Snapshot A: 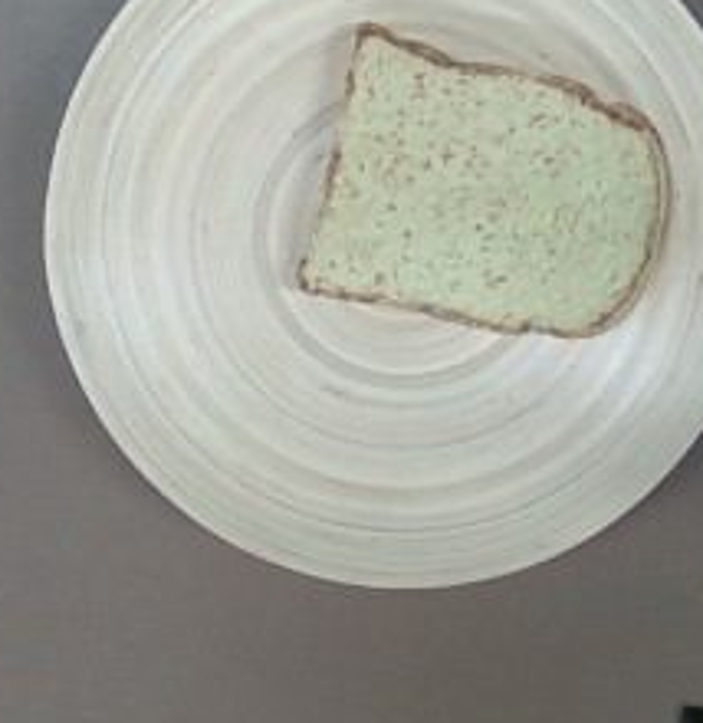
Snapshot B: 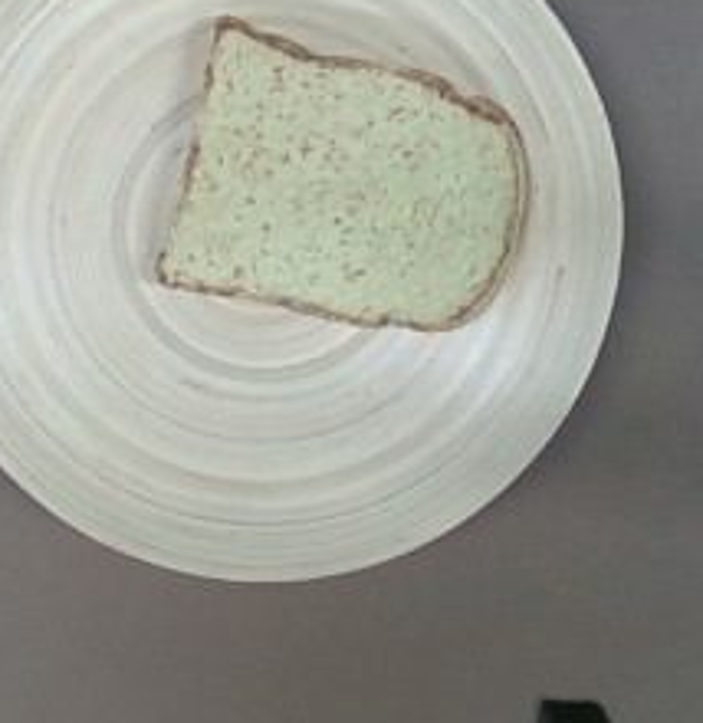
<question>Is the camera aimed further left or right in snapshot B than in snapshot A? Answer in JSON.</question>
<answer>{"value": "right"}</answer>
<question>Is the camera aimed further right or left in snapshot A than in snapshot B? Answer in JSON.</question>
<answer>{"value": "left"}</answer>
